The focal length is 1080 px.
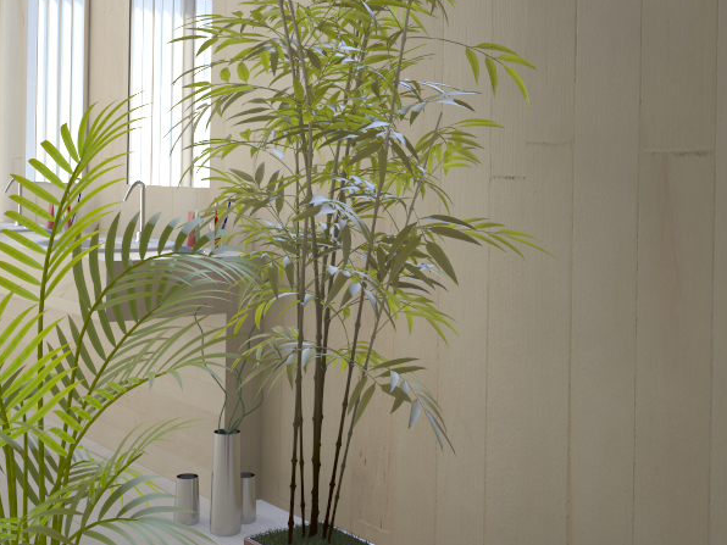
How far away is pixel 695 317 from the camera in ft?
7.10

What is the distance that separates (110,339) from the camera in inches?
77.4

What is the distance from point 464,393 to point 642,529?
0.58m

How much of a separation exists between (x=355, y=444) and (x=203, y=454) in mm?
656

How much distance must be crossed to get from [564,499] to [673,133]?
0.86m

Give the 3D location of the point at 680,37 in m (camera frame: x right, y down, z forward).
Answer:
(0.64, -0.48, 2.15)

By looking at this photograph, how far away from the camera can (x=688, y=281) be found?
7.13 feet

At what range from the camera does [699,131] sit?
83.8 inches

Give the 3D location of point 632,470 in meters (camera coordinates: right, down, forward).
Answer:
(0.57, 0.41, 2.31)

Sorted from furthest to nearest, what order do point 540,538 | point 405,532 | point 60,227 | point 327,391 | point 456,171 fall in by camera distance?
1. point 327,391
2. point 405,532
3. point 456,171
4. point 540,538
5. point 60,227

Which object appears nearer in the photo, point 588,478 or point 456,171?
point 588,478

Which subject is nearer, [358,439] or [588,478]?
[588,478]

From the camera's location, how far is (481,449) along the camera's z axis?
268 centimetres

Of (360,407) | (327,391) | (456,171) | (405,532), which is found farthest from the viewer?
(327,391)

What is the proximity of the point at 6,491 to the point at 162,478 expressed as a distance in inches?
19.7

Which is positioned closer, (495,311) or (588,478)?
(588,478)

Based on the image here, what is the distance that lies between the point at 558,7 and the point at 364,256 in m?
0.71

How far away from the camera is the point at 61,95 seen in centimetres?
465

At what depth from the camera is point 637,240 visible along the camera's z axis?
227cm

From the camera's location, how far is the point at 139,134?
412 centimetres

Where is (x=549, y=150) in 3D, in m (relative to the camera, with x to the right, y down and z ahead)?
(0.42, -0.28, 2.45)

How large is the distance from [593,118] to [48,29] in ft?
10.4

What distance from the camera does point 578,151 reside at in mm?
2379
